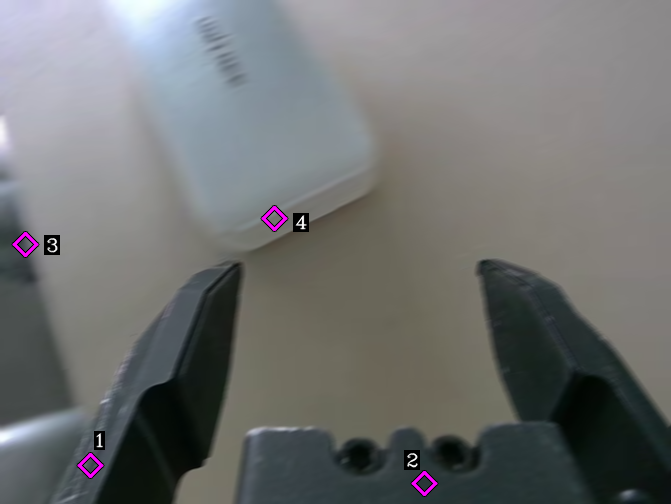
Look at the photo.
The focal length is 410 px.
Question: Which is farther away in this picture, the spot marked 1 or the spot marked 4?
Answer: the spot marked 4

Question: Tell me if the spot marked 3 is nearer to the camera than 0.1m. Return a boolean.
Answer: false

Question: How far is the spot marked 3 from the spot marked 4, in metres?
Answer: roughly 0.134m

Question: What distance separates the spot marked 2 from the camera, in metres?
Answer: roughly 0.054m

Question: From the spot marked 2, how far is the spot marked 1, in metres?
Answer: roughly 0.052m

